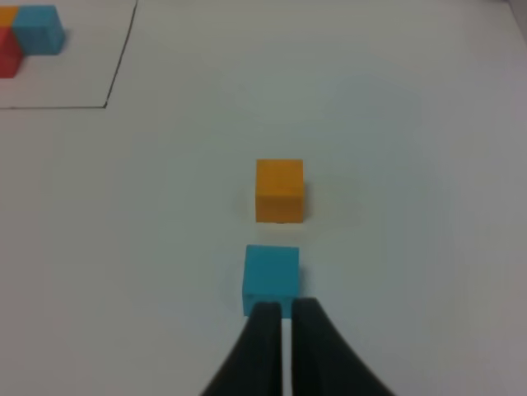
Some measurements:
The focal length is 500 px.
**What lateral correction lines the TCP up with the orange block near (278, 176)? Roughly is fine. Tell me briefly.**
My estimate is 0.02 m right.

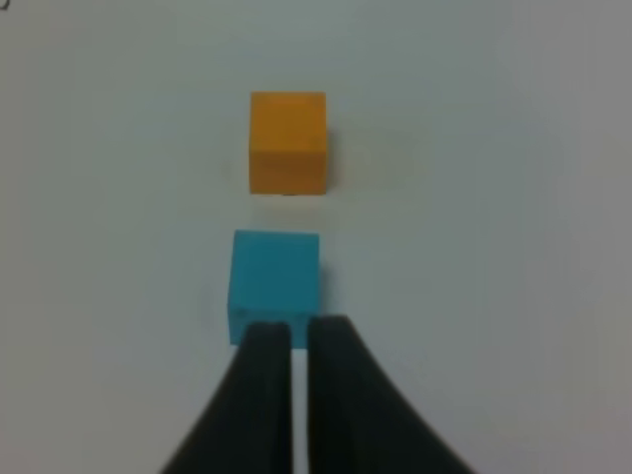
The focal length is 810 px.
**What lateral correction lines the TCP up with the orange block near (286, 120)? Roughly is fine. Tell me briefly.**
My estimate is 0.02 m right.

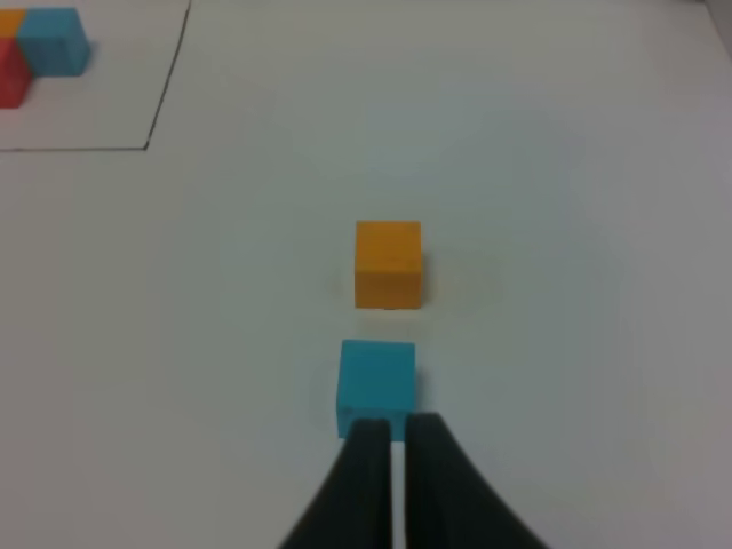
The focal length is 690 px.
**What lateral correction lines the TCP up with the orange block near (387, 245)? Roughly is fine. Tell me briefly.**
My estimate is 0.02 m right.

